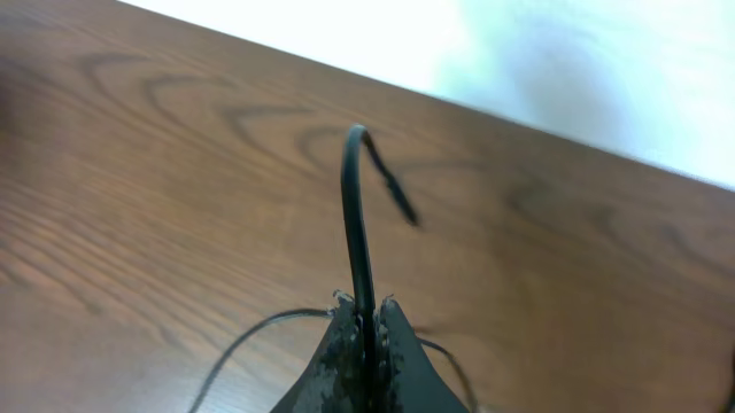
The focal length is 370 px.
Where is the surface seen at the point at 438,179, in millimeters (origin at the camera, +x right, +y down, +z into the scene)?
(82, -27, 410)

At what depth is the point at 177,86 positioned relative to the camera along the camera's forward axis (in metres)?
0.443

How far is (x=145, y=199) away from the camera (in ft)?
1.325

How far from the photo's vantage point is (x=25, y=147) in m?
0.421

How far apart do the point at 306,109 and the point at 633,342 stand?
0.419 metres

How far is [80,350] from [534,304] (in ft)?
1.477

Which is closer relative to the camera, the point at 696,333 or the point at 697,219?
the point at 696,333

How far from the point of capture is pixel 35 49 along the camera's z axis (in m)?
0.458

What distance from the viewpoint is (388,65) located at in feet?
1.369

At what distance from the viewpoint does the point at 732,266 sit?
382 mm

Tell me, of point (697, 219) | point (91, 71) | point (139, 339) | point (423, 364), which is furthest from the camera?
point (91, 71)

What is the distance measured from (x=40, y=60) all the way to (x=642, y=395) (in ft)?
2.488

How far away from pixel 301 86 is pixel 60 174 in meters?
0.287

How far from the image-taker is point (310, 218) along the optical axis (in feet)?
1.304

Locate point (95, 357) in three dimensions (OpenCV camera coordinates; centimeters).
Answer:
(-26.1, 14.9, 35.9)

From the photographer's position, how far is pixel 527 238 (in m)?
0.391

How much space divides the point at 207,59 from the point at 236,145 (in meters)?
0.125

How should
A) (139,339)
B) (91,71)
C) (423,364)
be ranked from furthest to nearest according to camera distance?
(91,71) > (139,339) > (423,364)

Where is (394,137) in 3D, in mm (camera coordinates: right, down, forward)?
(35, -77, 424)

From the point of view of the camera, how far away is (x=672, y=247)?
15.28 inches

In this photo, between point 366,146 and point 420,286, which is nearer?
point 420,286

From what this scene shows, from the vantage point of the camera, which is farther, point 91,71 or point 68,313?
point 91,71

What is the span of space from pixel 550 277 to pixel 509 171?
0.120 metres
